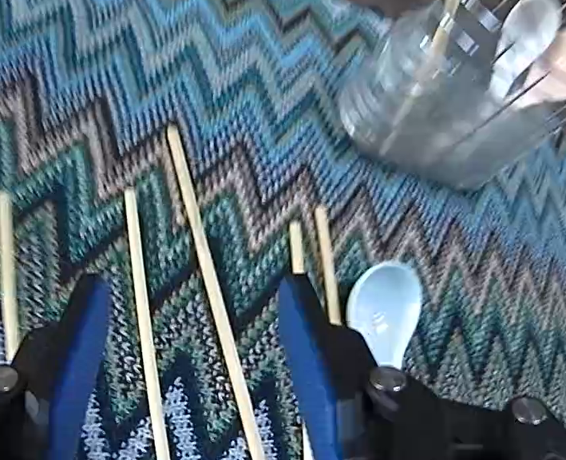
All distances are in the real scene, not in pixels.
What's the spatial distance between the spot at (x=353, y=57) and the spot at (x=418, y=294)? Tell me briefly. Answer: Around 19.6 cm, point to point.
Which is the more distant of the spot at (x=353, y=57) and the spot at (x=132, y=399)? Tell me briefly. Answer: Farther: the spot at (x=353, y=57)
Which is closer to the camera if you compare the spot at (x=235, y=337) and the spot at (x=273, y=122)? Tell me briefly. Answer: It's the spot at (x=235, y=337).
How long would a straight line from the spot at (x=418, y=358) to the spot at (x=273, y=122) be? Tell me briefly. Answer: It's about 17.0 cm.
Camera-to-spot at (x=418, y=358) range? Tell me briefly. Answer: 27.9 cm.
